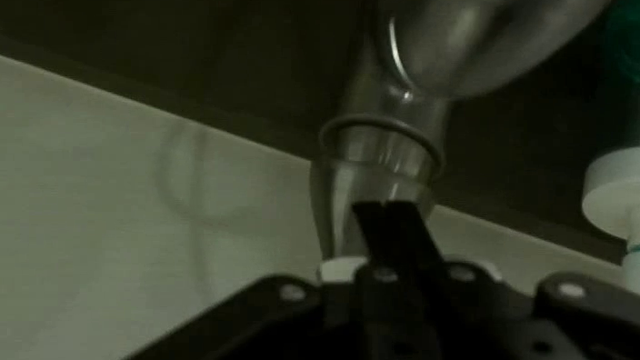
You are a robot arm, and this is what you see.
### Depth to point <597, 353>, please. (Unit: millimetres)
About 116 mm.

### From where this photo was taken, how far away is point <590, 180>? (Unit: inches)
It's 12 in away.

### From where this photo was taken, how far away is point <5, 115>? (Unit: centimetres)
Somewhere near 36 cm.

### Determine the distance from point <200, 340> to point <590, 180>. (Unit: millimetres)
The distance is about 236 mm.

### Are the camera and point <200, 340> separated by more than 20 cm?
no

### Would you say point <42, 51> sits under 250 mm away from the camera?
no

